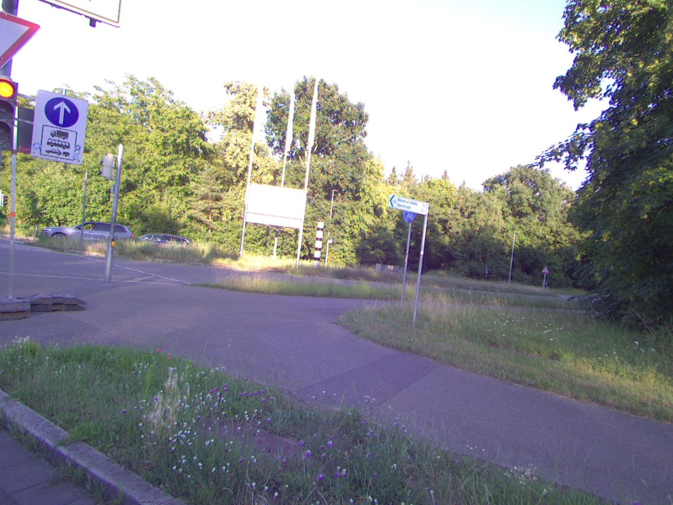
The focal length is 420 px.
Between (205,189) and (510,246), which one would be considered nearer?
(205,189)

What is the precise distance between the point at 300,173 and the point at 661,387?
42607 millimetres

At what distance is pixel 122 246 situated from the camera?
19.2 meters

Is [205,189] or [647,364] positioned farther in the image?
[205,189]

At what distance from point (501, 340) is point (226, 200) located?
41.9m

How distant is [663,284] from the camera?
8931mm

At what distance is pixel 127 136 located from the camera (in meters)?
53.2

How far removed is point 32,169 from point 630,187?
52170mm

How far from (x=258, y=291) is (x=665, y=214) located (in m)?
10.8

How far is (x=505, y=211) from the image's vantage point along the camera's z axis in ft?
233

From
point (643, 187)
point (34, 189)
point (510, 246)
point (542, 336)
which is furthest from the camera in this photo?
point (510, 246)

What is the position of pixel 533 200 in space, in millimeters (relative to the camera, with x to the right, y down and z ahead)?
(34435, -8713, 71308)

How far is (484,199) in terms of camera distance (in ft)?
207

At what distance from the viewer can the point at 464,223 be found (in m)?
67.0

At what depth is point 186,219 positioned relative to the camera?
1681 inches

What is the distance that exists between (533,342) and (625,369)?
1.68 metres

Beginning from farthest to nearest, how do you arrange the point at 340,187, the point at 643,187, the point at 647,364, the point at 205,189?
the point at 340,187
the point at 205,189
the point at 643,187
the point at 647,364

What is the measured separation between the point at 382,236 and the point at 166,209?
26.1m

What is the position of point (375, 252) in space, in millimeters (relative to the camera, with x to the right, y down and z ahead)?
(4944, 31, 51701)

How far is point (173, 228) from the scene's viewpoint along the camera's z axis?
41496mm

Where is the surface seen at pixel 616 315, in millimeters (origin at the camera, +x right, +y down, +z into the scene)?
(8813, 1907, 12686)

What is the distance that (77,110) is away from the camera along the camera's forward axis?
20.0 ft
